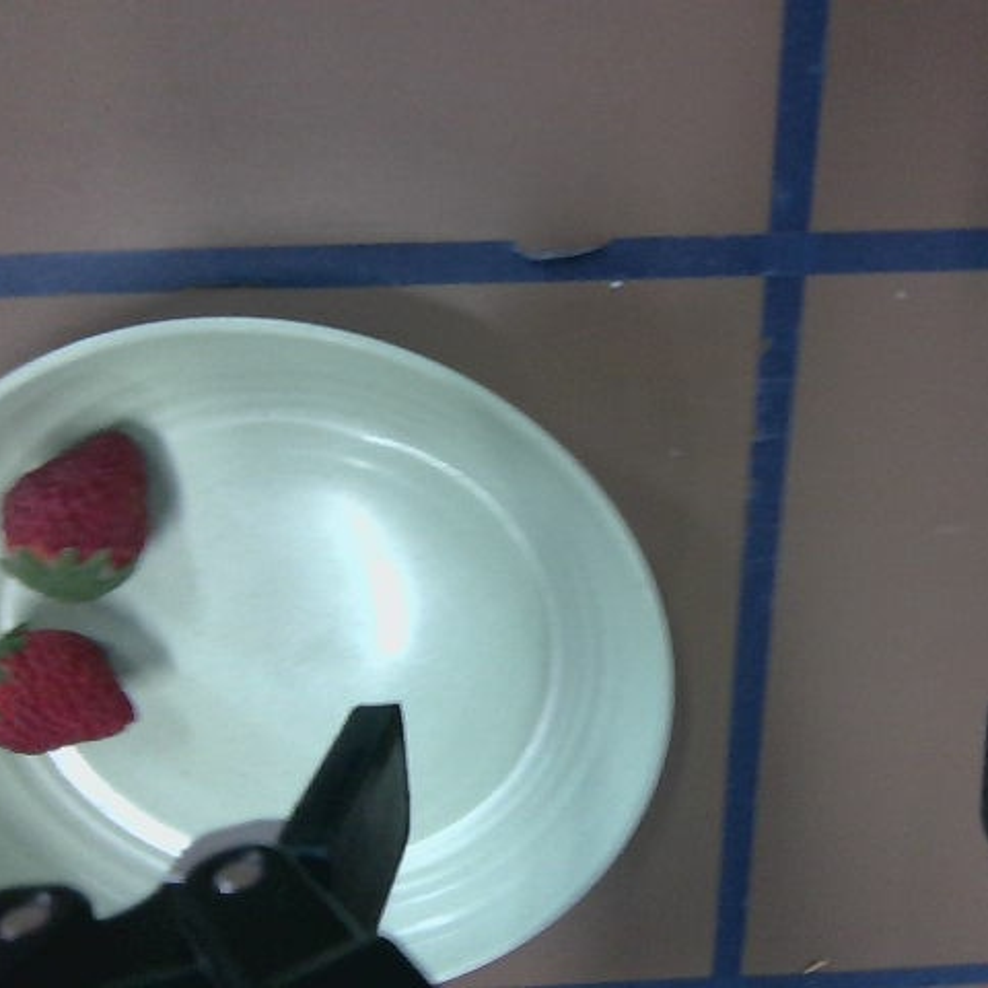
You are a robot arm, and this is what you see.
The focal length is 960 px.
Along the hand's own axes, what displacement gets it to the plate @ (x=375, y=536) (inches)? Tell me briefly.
Looks like 3.0 in left, 0.4 in up and 3.4 in forward.

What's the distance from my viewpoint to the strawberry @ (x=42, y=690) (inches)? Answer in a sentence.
The camera is 9.7 in from the strawberry @ (x=42, y=690).

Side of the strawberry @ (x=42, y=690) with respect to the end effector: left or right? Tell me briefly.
The strawberry @ (x=42, y=690)? left.

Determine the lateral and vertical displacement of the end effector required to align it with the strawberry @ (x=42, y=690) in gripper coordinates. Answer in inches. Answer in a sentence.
In the tool frame, pointing the fingers straight at the strawberry @ (x=42, y=690) calls for a shift of 6.4 in left and 1.2 in down.

